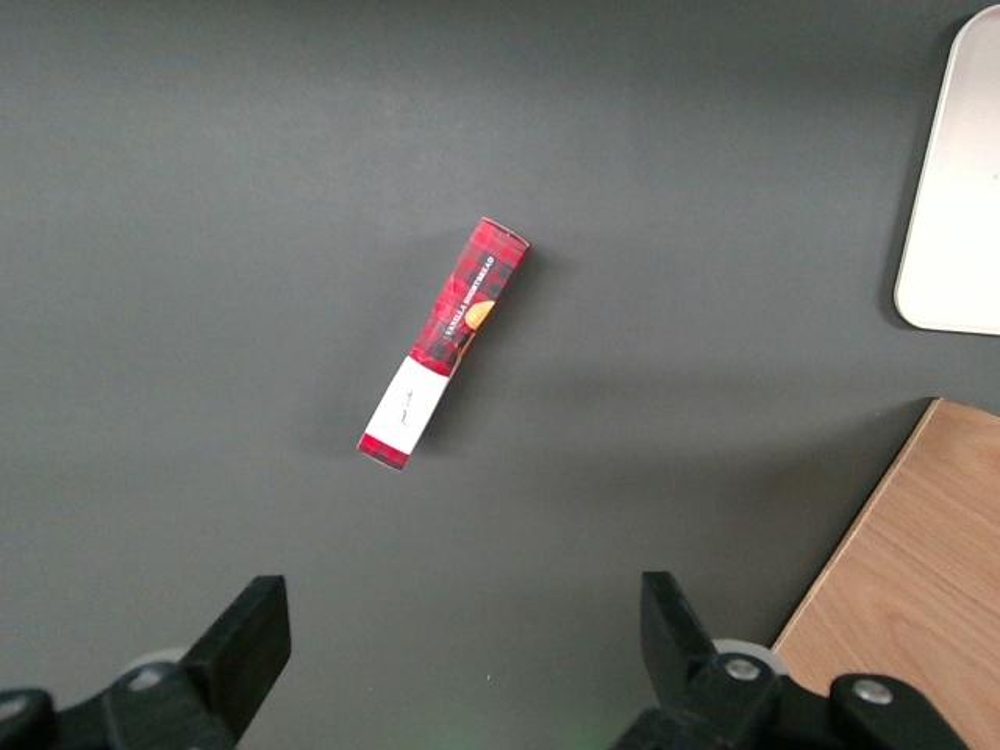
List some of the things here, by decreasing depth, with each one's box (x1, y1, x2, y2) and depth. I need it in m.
white tray: [895, 6, 1000, 334]; 0.545 m
red plaid box: [358, 219, 528, 470]; 0.458 m

